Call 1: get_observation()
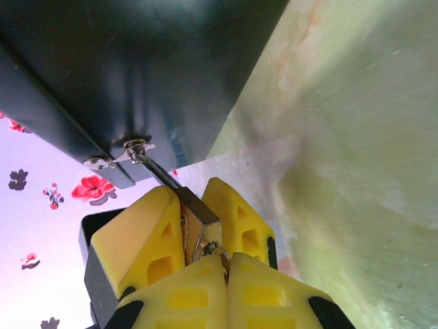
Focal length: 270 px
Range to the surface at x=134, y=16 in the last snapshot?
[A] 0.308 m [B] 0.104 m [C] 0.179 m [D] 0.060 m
D

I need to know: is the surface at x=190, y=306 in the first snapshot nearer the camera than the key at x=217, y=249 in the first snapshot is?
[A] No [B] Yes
B

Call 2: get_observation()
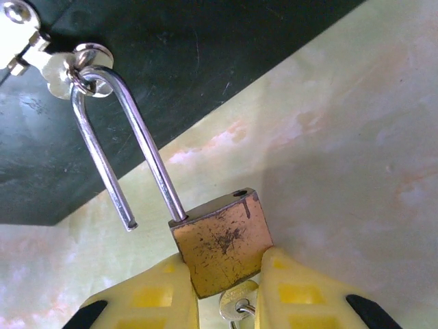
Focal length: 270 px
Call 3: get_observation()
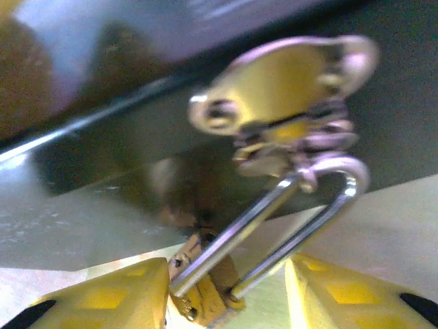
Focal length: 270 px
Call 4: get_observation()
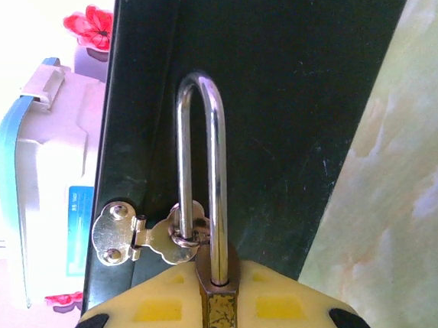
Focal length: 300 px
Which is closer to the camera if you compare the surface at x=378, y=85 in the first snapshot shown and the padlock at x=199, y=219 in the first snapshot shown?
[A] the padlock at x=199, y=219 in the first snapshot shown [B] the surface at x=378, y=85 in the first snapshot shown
B

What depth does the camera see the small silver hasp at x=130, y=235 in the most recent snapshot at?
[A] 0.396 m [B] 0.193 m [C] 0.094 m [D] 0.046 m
C

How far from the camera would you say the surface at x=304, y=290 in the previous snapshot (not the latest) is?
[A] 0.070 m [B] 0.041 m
A

